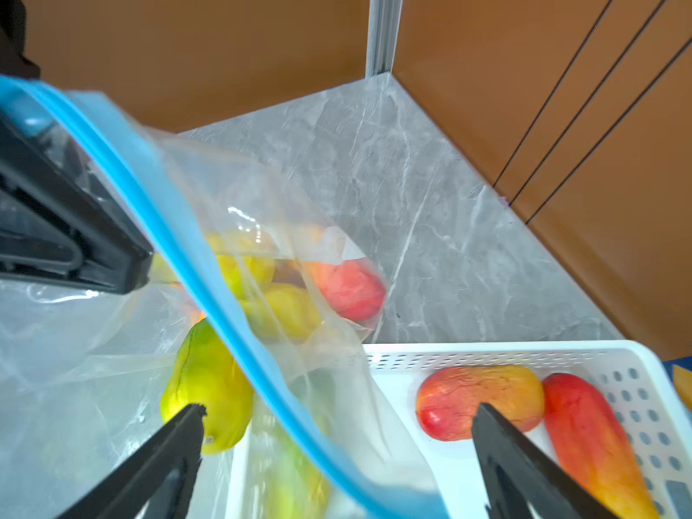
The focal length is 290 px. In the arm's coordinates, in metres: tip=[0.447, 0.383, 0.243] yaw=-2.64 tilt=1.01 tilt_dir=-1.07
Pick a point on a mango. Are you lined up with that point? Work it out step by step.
Mango: at (455, 390)
Spot straight below the gripper: (337, 435)
Error right in the picture: about 0.106 m
Error up in the picture: about 0.034 m
Picture right, in the arm's axes = (cos(yaw), sin(yaw)) = (cos(-2.64), sin(-2.64)) = (-0.877, -0.481)
Picture up, in the arm's axes = (-sin(yaw), cos(yaw)) = (0.481, -0.877)
Move = error right * picture right + error up * picture up = 0.106 * (-0.877, -0.481) + 0.034 * (0.481, -0.877) = (-0.077, -0.081) m
Goal = tip + move = (0.447, 0.383) + (-0.077, -0.081) = (0.370, 0.302) m
Distance to move = sqrt((-0.077)^2 + (-0.081)^2) = 0.112 m
Lined up (within 0.02 m)? 0.112 >= 0.02, so no
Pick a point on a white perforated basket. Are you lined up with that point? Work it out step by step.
White perforated basket: at (619, 366)
Spot straight below the gripper: (337, 435)
Error right in the picture: about 0.251 m
Error up in the picture: about 0.052 m
Picture right, in the arm's axes = (cos(yaw), sin(yaw)) = (cos(-2.64), sin(-2.64)) = (-0.877, -0.481)
Picture up, in the arm's axes = (-sin(yaw), cos(yaw)) = (0.481, -0.877)
Move = error right * picture right + error up * picture up = 0.251 * (-0.877, -0.481) + 0.052 * (0.481, -0.877) = (-0.195, -0.166) m
Goal = tip + move = (0.447, 0.383) + (-0.195, -0.166) = (0.252, 0.217) m
Distance to move = sqrt((-0.195)^2 + (-0.166)^2) = 0.256 m
Lined up (within 0.02 m)? 0.256 >= 0.02, so no
